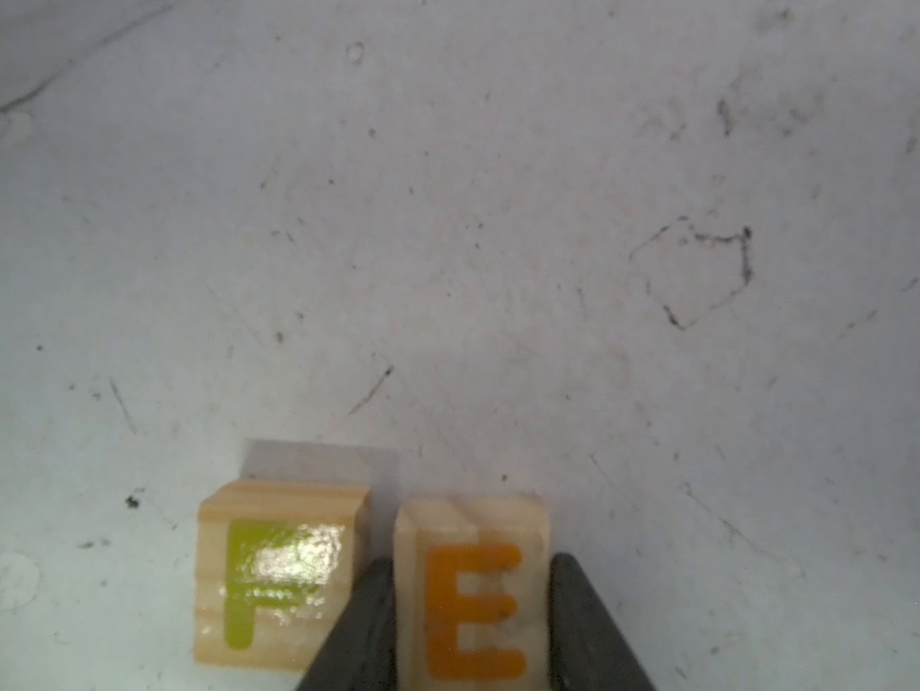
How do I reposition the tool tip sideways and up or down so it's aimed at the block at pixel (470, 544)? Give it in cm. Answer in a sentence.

Translate 0.0 cm to the left and 1.7 cm up.

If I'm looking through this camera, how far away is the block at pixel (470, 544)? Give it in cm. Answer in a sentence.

The depth is 8.4 cm.

